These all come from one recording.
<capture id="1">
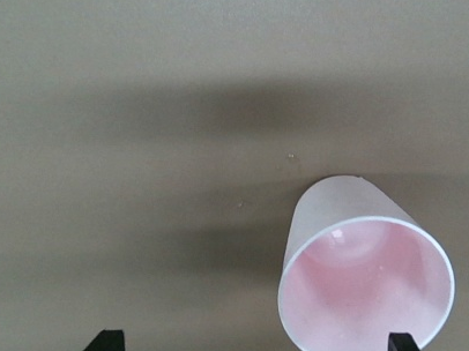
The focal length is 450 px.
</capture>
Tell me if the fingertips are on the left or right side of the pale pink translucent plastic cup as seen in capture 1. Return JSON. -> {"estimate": "left"}
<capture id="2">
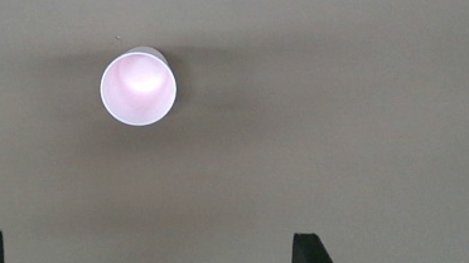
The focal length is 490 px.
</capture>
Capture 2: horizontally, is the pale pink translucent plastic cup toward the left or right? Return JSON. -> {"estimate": "left"}
